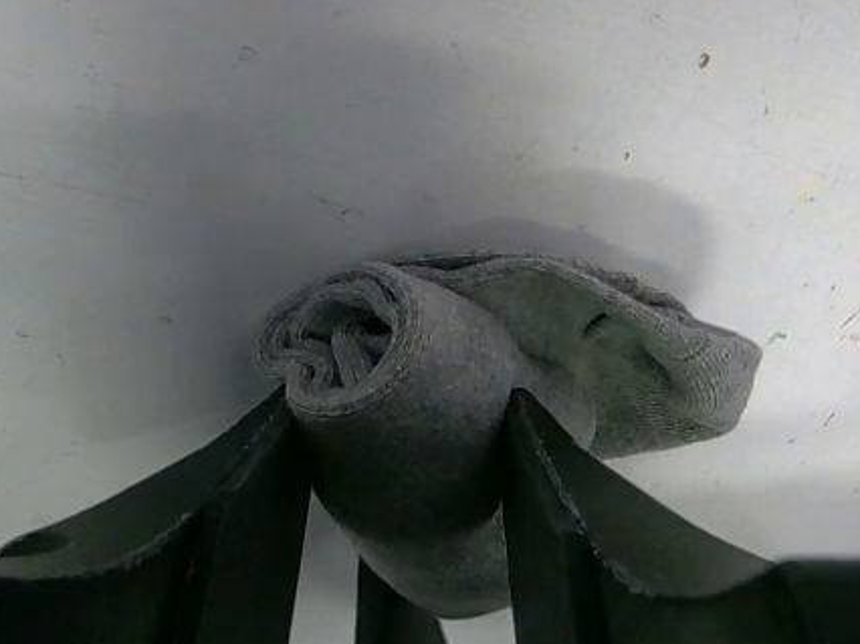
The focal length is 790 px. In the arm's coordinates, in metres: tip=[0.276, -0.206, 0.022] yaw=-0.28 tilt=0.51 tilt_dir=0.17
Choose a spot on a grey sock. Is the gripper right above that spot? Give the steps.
Grey sock: at (398, 358)
Spot straight below the gripper: (407, 401)
Error right in the image ≈ -0.007 m
Error up in the image ≈ 0.024 m
Image right, in the arm's axes = (cos(yaw), sin(yaw)) = (cos(-0.28), sin(-0.28)) = (0.961, -0.276)
Image up, in the arm's axes = (-sin(yaw), cos(yaw)) = (0.276, 0.961)
Move = error right × image right + error up × image up = -0.007 × (0.961, -0.276) + 0.024 × (0.276, 0.961) = (0.000, 0.025) m
Target = tip + move = (0.276, -0.206) + (0.000, 0.025) = (0.276, -0.181) m
Distance to move = √(0.000² + 0.025²) = 0.025 m
Lined up (within 0.02 m)? 0.025 ≥ 0.02, so no
